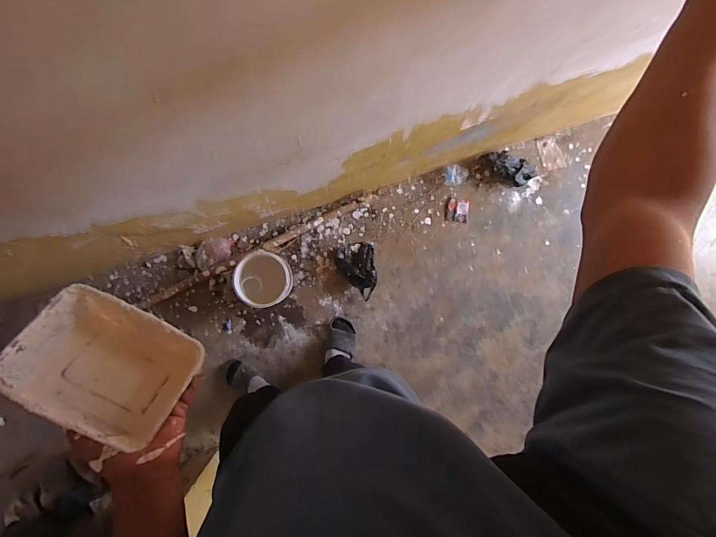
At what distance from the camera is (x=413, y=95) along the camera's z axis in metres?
0.745

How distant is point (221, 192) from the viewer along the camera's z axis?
3.085 feet

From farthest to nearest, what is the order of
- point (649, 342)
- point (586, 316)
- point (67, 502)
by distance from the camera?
point (67, 502), point (586, 316), point (649, 342)

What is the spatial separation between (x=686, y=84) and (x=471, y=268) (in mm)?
1130

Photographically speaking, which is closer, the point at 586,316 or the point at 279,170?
the point at 586,316

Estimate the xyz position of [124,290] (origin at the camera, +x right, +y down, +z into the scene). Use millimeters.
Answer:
(-834, 78, 1327)

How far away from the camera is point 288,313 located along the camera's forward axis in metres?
1.384

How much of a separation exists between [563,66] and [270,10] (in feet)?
2.223

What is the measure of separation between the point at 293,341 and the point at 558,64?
113.8 centimetres

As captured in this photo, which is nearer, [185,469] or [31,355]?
[31,355]

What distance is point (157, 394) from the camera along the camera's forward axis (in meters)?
0.425

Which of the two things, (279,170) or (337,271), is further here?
(337,271)

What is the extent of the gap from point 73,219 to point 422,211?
1.081 metres

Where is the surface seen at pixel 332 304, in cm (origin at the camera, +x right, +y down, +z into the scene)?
(-9.3, 13.4, 139.7)

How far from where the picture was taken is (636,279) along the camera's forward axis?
0.260 m

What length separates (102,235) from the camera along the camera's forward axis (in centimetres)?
93.2

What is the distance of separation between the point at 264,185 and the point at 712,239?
1700 millimetres

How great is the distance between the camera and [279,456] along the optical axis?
1.314ft

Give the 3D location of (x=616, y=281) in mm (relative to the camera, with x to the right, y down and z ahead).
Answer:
(188, 10, 270)

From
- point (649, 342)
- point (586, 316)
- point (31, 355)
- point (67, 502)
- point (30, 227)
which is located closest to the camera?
point (649, 342)

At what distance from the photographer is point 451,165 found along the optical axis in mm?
1407

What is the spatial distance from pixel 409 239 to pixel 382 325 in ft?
1.132

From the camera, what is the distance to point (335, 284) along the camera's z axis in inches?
55.34
